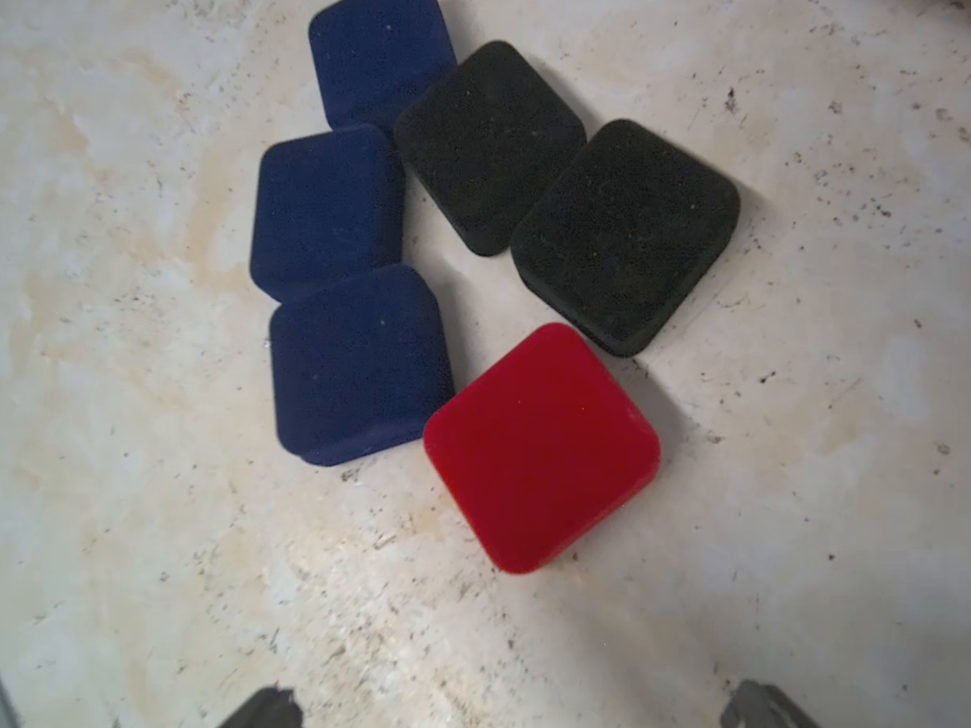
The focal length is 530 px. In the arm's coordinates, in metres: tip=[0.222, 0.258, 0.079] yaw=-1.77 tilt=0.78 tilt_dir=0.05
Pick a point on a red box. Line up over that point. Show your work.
Red box: pixel (544, 451)
Going straight down, the gripper lands at: (574, 638)
Error right in the picture: about -0.004 m
Error up in the picture: about 0.048 m
Picture right, in the arm's axes = (cos(yaw), sin(yaw)) = (cos(-1.77), sin(-1.77)) = (-0.198, -0.980)
Picture up, in the arm's axes = (-sin(yaw), cos(yaw)) = (0.980, -0.198)
Move = error right * picture right + error up * picture up = -0.004 * (-0.198, -0.980) + 0.048 * (0.980, -0.198) = (0.048, -0.006) m
Goal = tip + move = (0.222, 0.258) + (0.048, -0.006) = (0.270, 0.252) m
Length of the move = sqrt(0.048^2 + (-0.006)^2) = 0.048 m
Lined up before the move (within 0.02 m)? 0.048 >= 0.02, so no
